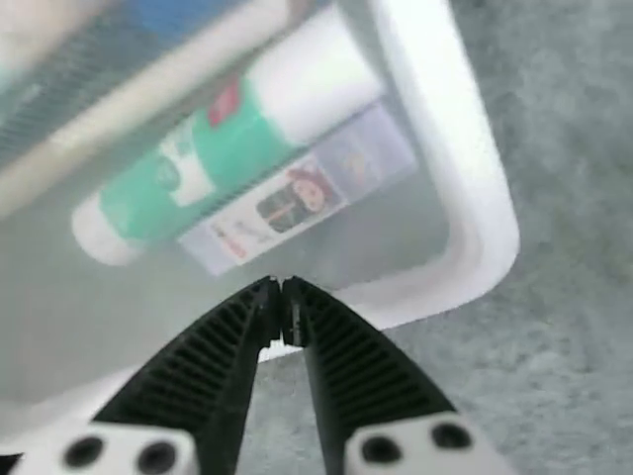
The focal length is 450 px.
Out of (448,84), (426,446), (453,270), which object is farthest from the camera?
(453,270)

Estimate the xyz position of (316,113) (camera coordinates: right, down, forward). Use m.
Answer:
(0.001, -0.028, 0.103)

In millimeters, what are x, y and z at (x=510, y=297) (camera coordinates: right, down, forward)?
(57, 18, 128)

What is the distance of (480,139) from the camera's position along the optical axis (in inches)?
4.01

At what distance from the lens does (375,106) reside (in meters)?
0.103

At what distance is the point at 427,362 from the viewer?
14.8cm

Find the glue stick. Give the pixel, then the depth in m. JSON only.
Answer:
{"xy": [218, 158], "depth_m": 0.111}

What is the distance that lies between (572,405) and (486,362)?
0.039 meters

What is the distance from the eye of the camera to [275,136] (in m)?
0.106

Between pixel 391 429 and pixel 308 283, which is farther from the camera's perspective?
pixel 308 283

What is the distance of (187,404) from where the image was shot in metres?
0.087

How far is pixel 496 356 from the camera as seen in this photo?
144 millimetres

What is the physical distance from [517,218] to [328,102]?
5.5 centimetres

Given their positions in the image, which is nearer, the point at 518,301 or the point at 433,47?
the point at 433,47

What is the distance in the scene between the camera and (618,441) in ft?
0.541

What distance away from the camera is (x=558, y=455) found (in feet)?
0.571

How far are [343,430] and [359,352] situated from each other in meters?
0.020

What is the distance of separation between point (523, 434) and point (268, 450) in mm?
100
